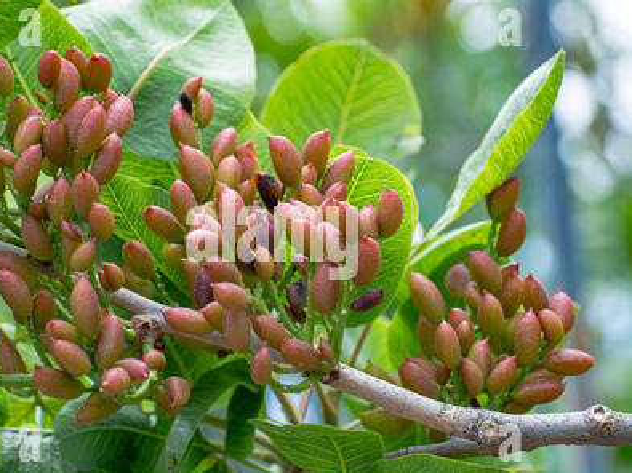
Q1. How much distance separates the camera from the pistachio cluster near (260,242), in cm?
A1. 43.1 cm

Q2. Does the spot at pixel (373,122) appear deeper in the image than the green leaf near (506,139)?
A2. yes

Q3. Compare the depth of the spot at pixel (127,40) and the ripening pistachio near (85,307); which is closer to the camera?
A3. the ripening pistachio near (85,307)

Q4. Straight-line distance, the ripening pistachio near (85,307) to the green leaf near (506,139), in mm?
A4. 168 mm

